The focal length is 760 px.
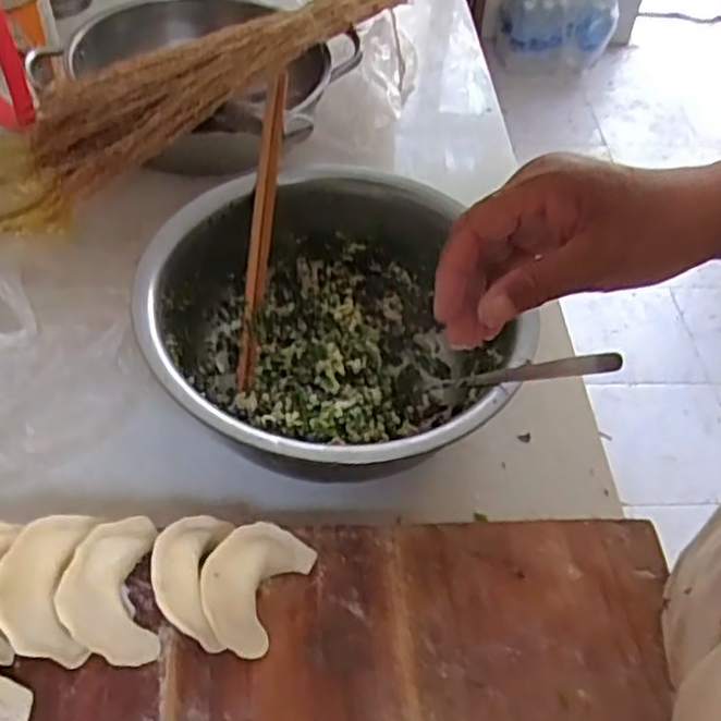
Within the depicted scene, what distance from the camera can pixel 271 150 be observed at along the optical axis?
1.865ft

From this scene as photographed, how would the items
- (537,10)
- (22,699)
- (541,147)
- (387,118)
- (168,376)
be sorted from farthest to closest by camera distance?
1. (537,10)
2. (541,147)
3. (387,118)
4. (168,376)
5. (22,699)

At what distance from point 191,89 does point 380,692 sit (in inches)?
18.55

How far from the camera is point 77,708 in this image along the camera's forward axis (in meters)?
0.370

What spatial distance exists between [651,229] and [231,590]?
0.274m

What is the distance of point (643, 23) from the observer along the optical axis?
2412 millimetres

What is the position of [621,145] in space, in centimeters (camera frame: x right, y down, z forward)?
(69.9, -57.7, 202.8)

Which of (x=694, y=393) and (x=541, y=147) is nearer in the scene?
(x=694, y=393)

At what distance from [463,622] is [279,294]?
30.1 cm

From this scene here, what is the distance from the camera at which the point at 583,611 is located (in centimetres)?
42.9

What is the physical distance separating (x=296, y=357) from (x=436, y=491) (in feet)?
0.451

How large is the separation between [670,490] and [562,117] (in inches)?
45.89

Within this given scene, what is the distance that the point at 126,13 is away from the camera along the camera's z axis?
2.408 feet

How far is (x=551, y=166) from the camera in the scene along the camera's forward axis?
333 mm

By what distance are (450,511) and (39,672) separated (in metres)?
0.273

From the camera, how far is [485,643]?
415 millimetres

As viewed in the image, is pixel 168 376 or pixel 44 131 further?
pixel 44 131

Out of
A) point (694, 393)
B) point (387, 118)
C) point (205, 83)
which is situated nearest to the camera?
point (205, 83)

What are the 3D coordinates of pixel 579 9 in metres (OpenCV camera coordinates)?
(0.653, -1.045, 2.252)

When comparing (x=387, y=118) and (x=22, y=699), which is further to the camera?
(x=387, y=118)

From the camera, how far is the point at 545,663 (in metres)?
0.409

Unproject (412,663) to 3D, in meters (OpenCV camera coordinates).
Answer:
(0.028, 0.163, 0.406)

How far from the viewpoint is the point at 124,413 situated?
20.40 inches
